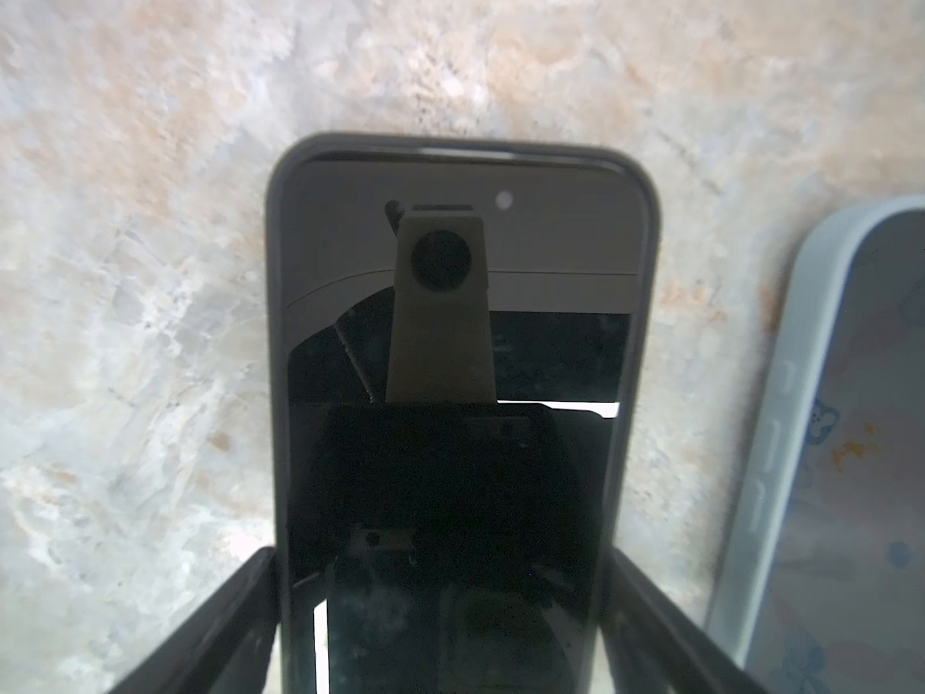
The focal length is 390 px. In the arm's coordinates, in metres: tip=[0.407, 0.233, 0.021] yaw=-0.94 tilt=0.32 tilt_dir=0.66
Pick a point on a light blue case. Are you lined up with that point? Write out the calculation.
Light blue case: pixel (873, 450)
Spot straight below the gripper: (433, 569)
Offset right in the image ~ 0.106 m
Offset up in the image ~ 0.028 m
Image right, in the arm's axes = (cos(yaw), sin(yaw)) = (cos(-0.94), sin(-0.94)) = (0.590, -0.808)
Image up, in the arm's axes = (-sin(yaw), cos(yaw)) = (0.808, 0.590)
Move = offset right * image right + offset up * image up = 0.106 * (0.590, -0.808) + 0.028 * (0.808, 0.590) = (0.085, -0.069) m
Target = tip + move = (0.407, 0.233) + (0.085, -0.069) = (0.492, 0.164) m
Length of the move = sqrt(0.085**2 + (-0.069)**2) = 0.109 m
Lined up (within 0.02 m)? 0.109 >= 0.02, so no
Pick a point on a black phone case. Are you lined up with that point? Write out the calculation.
Black phone case: pixel (453, 360)
Spot straight below the gripper: (433, 569)
Offset right in the image ~ 0.004 m
Offset up in the image ~ 0.050 m
Image right, in the arm's axes = (cos(yaw), sin(yaw)) = (cos(-0.94), sin(-0.94)) = (0.590, -0.808)
Image up, in the arm's axes = (-sin(yaw), cos(yaw)) = (0.808, 0.590)
Move = offset right * image right + offset up * image up = 0.004 * (0.590, -0.808) + 0.050 * (0.808, 0.590) = (0.043, 0.026) m
Target = tip + move = (0.407, 0.233) + (0.043, 0.026) = (0.450, 0.259) m
Length of the move = sqrt(0.043**2 + 0.026**2) = 0.050 m
Lined up (within 0.02 m)? 0.050 >= 0.02, so no
